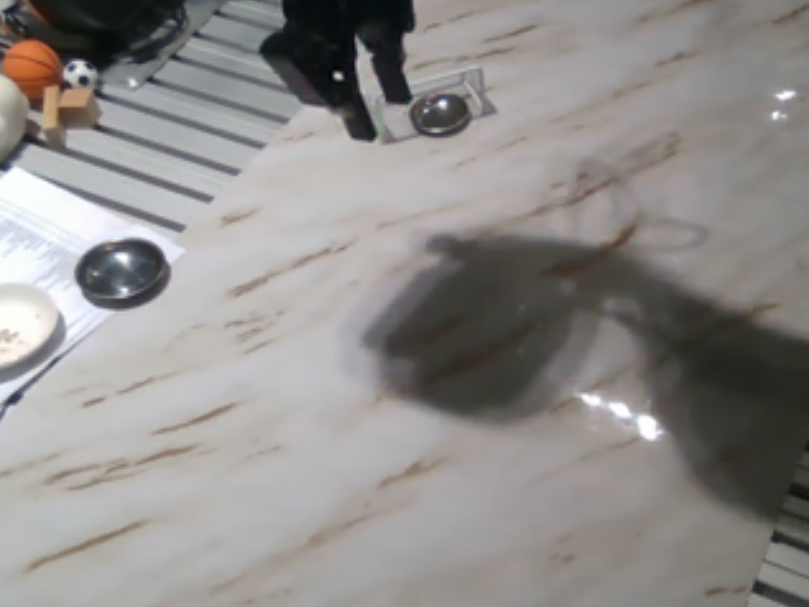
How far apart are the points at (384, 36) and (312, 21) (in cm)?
7.4
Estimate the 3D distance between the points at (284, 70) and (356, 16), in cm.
6.4
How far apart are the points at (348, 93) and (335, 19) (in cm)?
5.1
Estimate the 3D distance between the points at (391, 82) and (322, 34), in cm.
9.3
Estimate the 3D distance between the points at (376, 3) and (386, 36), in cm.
2.9
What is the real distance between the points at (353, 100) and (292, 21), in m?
0.072
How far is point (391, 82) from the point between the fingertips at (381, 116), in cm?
2.6
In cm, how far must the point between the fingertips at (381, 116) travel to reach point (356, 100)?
4.5
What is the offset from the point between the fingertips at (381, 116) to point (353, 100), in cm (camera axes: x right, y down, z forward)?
-1.4, -0.2, -4.5
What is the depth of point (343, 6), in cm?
76.3
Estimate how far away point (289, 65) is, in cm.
75.3
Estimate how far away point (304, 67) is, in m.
0.755
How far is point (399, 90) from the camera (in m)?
0.855
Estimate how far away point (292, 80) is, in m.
0.770
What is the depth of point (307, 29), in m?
0.759
